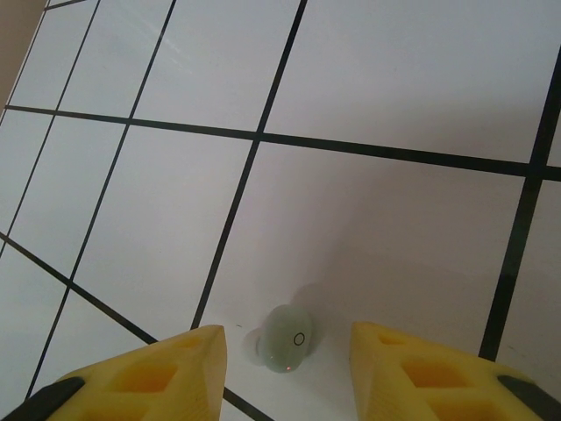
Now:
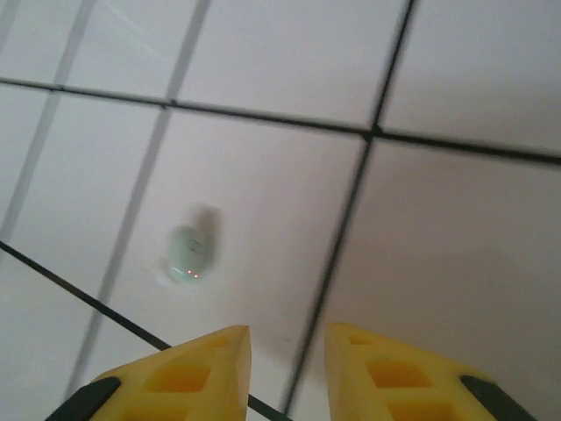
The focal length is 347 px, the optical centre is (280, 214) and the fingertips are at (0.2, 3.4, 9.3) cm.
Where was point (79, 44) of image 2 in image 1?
[146, 80]
